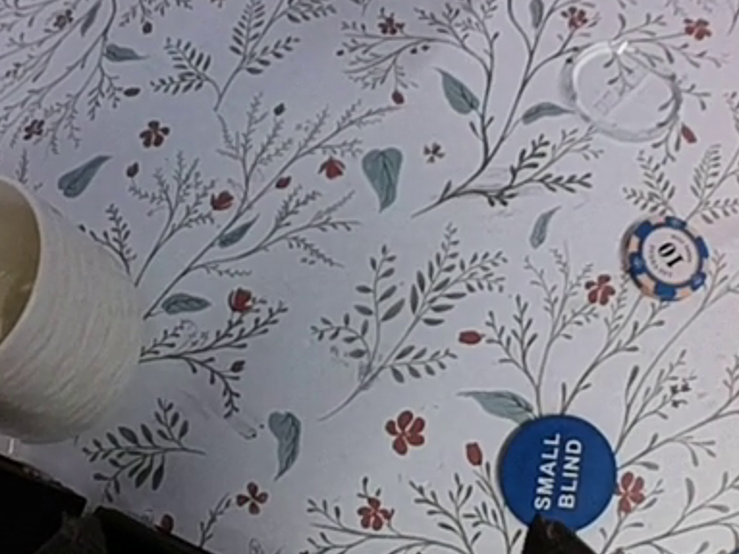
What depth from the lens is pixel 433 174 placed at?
30.9 centimetres

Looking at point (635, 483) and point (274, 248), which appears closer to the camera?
point (635, 483)

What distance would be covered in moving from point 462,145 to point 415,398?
0.408 ft

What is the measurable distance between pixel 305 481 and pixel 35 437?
117 mm

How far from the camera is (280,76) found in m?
0.34

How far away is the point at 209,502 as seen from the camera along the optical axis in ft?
0.85

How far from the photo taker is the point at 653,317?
274 mm

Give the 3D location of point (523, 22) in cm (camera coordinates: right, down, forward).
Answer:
(8.8, -14.0, 34.2)

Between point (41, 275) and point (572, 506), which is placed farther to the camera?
point (572, 506)

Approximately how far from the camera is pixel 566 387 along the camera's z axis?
0.873 ft

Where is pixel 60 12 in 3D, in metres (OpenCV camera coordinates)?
(-0.204, -0.174, 0.378)

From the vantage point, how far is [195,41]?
1.163 feet

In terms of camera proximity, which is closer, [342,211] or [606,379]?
[606,379]

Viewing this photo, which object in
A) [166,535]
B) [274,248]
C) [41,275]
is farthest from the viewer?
[274,248]

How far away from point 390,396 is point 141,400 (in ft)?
0.36

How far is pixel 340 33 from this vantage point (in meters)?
0.35

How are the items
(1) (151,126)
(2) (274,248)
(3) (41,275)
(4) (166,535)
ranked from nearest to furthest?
1. (3) (41,275)
2. (4) (166,535)
3. (2) (274,248)
4. (1) (151,126)

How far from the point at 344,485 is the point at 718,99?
27.2 cm

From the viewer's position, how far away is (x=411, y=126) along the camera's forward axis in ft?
1.05

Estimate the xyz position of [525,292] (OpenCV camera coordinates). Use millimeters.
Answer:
(68, 7, 283)

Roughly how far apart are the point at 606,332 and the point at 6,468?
0.804 feet

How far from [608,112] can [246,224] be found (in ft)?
0.62

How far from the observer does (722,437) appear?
0.25 meters
